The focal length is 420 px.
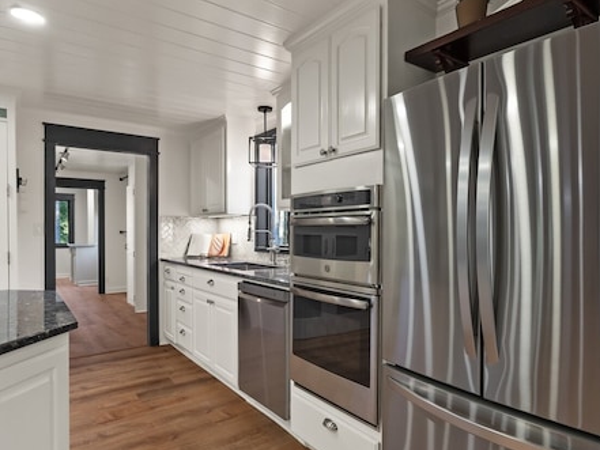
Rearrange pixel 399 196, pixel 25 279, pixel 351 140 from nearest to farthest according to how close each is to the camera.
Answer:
pixel 399 196, pixel 351 140, pixel 25 279

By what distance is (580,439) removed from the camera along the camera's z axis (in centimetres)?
100

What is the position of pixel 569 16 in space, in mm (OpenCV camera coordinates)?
(896, -692, 1323)

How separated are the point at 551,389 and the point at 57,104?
416 centimetres

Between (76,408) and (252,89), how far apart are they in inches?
101

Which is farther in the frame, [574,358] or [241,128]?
[241,128]

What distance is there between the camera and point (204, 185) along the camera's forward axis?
4.30 meters

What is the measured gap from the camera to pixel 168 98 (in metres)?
3.56

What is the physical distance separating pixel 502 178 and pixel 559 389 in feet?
1.87

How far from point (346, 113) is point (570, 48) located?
3.43 feet

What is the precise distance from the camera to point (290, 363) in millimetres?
2341

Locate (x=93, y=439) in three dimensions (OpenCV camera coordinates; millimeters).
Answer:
(-1176, 1231, 2470)

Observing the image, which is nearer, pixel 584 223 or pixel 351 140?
pixel 584 223

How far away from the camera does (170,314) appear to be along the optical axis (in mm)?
4225

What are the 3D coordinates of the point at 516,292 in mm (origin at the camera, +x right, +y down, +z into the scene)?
(593, 186, 1102)

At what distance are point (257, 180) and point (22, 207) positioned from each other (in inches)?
81.9

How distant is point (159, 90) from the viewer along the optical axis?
132 inches

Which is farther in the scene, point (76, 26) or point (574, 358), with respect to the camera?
point (76, 26)

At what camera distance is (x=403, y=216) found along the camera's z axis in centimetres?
150

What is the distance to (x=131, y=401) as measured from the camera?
9.90 ft

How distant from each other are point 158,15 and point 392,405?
2138mm

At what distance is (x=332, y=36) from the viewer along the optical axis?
206 cm

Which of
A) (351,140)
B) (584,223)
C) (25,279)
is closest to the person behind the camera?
(584,223)
